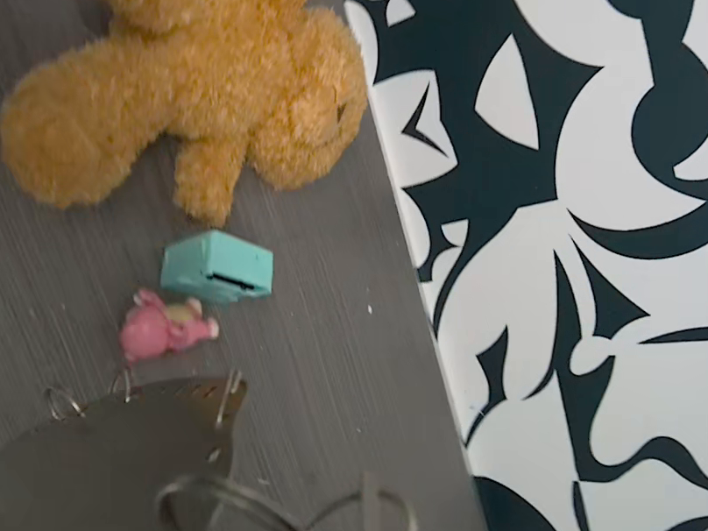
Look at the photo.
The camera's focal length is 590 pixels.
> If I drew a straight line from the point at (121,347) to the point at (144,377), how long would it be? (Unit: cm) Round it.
3 centimetres
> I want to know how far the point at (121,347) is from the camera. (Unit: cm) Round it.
41 centimetres
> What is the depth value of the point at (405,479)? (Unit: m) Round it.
0.66 metres
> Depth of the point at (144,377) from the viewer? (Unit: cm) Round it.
42 centimetres
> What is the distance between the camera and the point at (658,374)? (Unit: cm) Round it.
65 centimetres
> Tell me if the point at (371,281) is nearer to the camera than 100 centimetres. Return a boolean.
True
